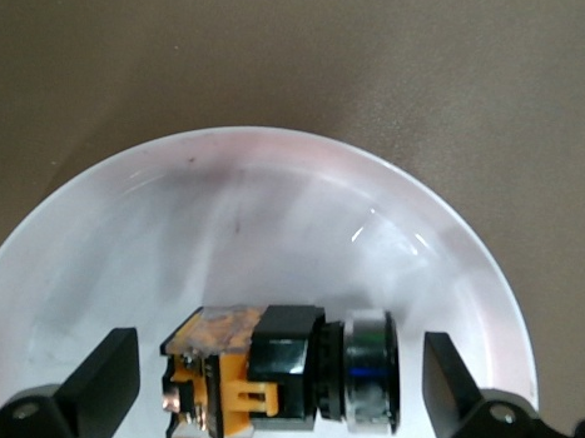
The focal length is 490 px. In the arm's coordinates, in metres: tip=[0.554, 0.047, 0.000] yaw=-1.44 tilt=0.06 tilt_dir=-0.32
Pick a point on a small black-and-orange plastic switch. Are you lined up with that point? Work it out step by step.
Small black-and-orange plastic switch: at (278, 374)
Going straight down, the gripper lands at: (285, 344)
Error right in the picture: about 0.000 m
Error up in the picture: about 0.005 m, after correcting for the viewing angle (in raw pixels, the point is below the landing spot)
Picture right, in the arm's axes = (cos(yaw), sin(yaw)) = (cos(-1.44), sin(-1.44)) = (0.130, -0.991)
Picture up, in the arm's axes = (-sin(yaw), cos(yaw)) = (0.991, 0.130)
Move = error right * picture right + error up * picture up = 0.000 * (0.130, -0.991) + 0.005 * (0.991, 0.130) = (0.005, 0.001) m
New position = tip + move = (0.554, 0.047) + (0.005, 0.001) = (0.559, 0.048) m
Distance to move = sqrt(0.005^2 + 0.001^2) = 0.005 m
Lined up (within 0.02 m)? 0.005 < 0.02, so yes
